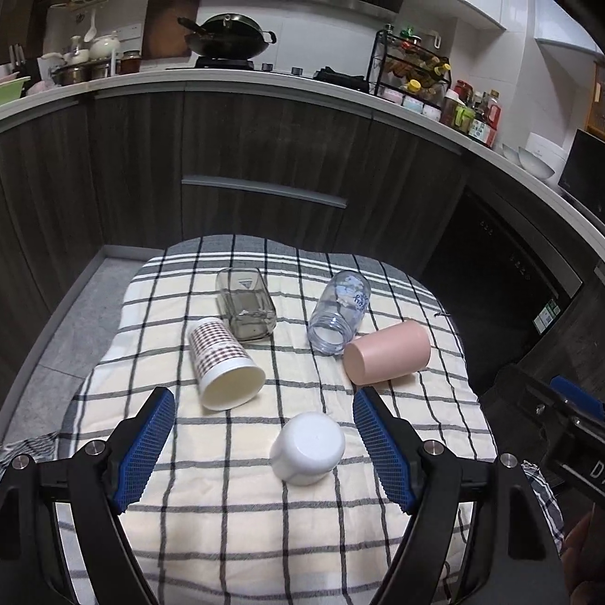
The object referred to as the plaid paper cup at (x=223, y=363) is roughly 11 centimetres long.
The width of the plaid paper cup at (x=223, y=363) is 6 centimetres.
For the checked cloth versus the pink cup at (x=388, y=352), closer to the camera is the checked cloth.
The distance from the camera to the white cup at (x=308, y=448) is 24 centimetres.
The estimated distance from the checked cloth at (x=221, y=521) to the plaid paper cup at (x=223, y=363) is 16 centimetres.
